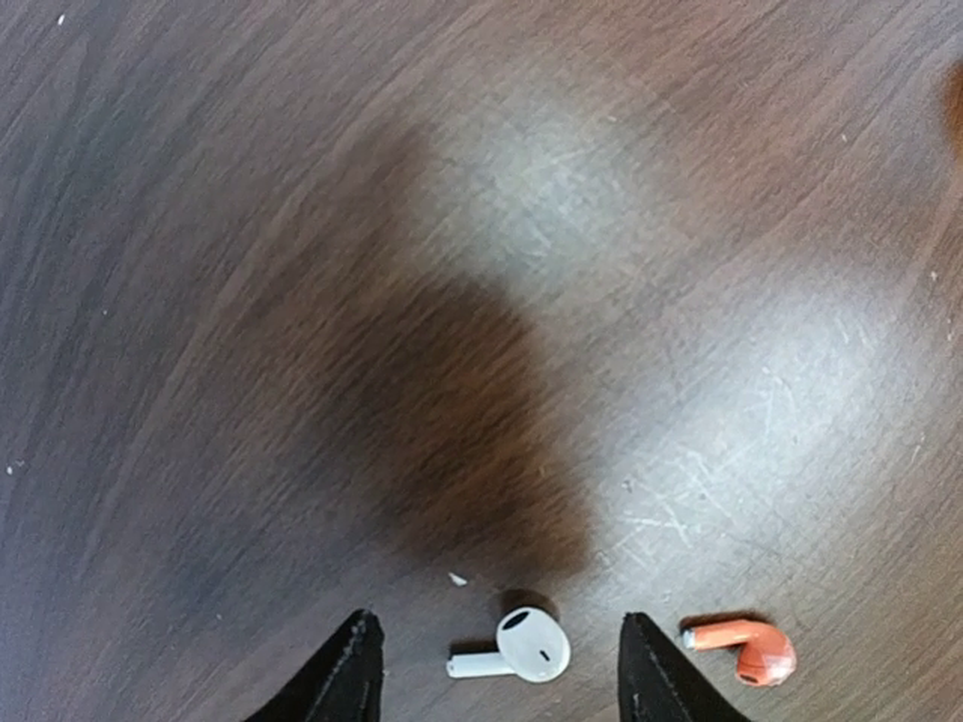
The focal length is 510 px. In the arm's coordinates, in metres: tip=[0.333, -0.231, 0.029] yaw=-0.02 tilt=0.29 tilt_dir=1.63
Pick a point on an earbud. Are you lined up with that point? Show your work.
Earbud: pixel (533, 653)
Where the gripper would land: (501, 586)
Error right in the image ≈ 0.008 m
Error up in the image ≈ -0.017 m
Image right, in the arm's axes = (cos(yaw), sin(yaw)) = (cos(-0.02), sin(-0.02)) = (1.000, -0.020)
Image up, in the arm's axes = (-sin(yaw), cos(yaw)) = (0.020, 1.000)
Move = error right · image right + error up · image up = 0.008 · (1.000, -0.020) + (-0.017) · (0.020, 1.000) = (0.008, -0.017) m
Target = tip + move = (0.333, -0.231) + (0.008, -0.017) = (0.341, -0.248) m
Length of the move = √(0.008² + (-0.017)²) = 0.019 m
Lined up (within 0.02 m)? 0.019 < 0.02, so yes
